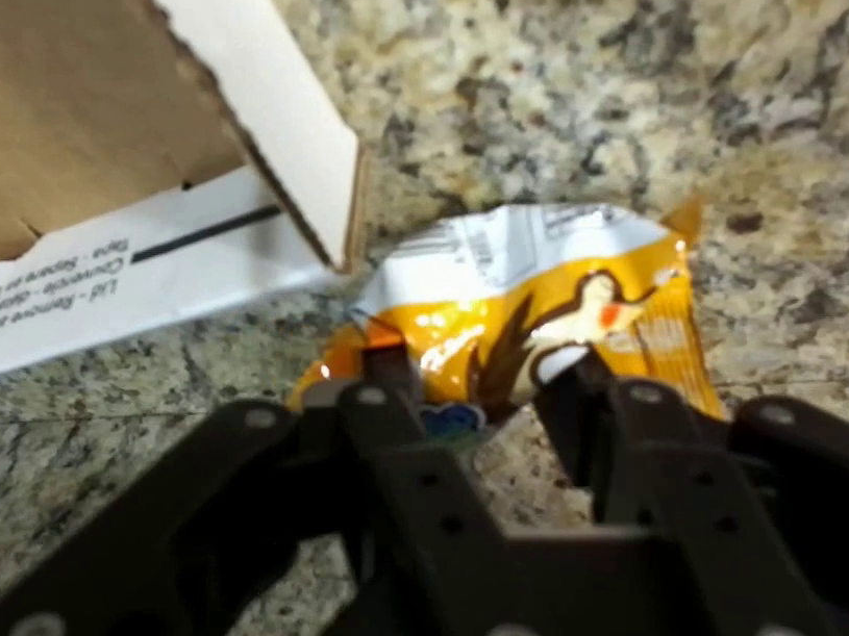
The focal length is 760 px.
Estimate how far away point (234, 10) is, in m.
0.112
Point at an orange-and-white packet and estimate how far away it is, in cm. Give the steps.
Location: (508, 312)
Endpoints: (500, 207), (505, 416)
Apparent size = √((505 − 500)² + (416 − 207)²) = 209 px
Physical size ≈ 4.2 cm
Distance from the camera = focal length × physical size / apparent size = 760 × 4.2 / 209 = 15.3 cm
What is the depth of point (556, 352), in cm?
14.6
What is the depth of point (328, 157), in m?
0.129
